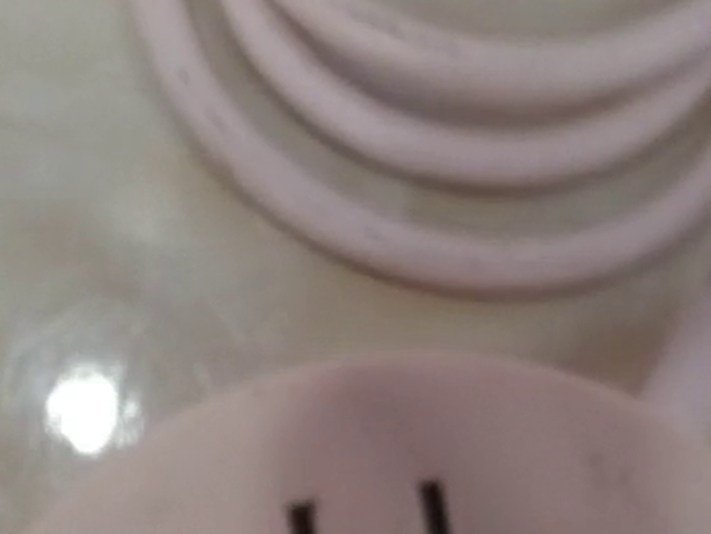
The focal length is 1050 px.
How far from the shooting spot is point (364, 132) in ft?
0.432

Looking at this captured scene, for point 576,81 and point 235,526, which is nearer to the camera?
point 235,526

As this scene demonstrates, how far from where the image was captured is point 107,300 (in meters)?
0.126

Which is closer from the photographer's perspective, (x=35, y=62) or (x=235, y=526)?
(x=235, y=526)

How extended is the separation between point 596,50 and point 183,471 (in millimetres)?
71

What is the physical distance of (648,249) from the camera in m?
0.133

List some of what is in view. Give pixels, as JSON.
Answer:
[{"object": "coiled pink cable", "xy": [508, 138]}]

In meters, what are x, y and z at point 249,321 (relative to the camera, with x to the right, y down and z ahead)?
(-0.013, 0.007, 0.127)

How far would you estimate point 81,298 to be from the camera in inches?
4.94

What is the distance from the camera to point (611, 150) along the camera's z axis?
5.29 inches

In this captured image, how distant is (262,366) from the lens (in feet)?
0.413

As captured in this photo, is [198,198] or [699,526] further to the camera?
[198,198]

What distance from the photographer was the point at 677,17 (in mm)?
128

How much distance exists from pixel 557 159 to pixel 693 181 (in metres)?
0.019

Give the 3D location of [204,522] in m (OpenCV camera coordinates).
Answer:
(-0.014, 0.024, 0.097)

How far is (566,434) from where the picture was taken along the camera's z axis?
103 mm

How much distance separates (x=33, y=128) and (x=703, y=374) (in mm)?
91

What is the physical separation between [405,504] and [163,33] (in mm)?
69
